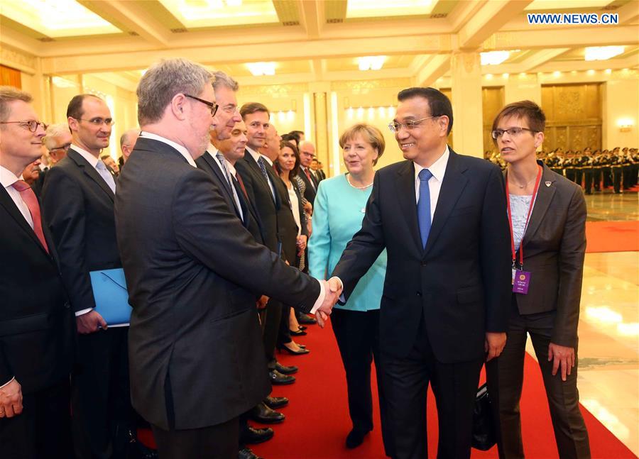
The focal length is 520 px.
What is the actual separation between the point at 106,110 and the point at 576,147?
24842 mm

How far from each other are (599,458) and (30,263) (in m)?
2.67

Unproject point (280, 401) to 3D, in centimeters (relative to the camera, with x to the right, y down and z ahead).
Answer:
(-25, 110, 335)

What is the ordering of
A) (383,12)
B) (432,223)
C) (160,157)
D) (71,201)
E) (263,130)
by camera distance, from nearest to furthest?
1. (160,157)
2. (432,223)
3. (71,201)
4. (263,130)
5. (383,12)

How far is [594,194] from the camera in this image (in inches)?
769

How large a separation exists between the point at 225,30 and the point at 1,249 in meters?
11.5

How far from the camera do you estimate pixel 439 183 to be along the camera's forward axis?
211 cm

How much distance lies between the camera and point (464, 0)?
10.8 meters

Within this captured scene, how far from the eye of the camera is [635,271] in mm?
6602

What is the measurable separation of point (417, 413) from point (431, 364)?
0.22 meters

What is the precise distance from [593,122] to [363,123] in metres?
24.4

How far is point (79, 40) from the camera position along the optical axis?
12344 millimetres

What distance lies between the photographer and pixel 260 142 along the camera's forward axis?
339cm

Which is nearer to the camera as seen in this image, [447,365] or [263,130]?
[447,365]

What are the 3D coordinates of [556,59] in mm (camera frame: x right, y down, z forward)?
(9370, -6743, 20719)

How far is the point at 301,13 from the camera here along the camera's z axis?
35.3 ft

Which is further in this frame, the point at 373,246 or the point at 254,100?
the point at 254,100

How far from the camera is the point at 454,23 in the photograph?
12156mm

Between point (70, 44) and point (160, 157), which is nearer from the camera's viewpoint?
point (160, 157)

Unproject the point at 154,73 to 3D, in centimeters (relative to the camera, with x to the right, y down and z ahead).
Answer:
(-51, -48, 162)

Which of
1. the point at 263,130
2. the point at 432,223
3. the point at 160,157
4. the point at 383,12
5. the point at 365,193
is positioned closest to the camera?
the point at 160,157

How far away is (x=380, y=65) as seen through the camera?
18375mm

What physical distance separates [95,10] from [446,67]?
909 cm
